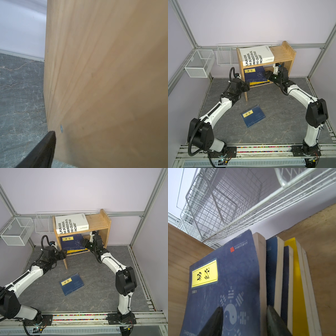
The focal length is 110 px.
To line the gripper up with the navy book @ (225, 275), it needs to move 2.1 cm to the left.
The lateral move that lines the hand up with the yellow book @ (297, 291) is 5.4 cm to the right.
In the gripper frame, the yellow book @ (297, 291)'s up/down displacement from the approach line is 0.5 cm up.
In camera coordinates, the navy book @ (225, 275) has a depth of 12.9 cm.
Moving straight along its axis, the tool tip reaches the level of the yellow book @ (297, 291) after 1.7 cm.
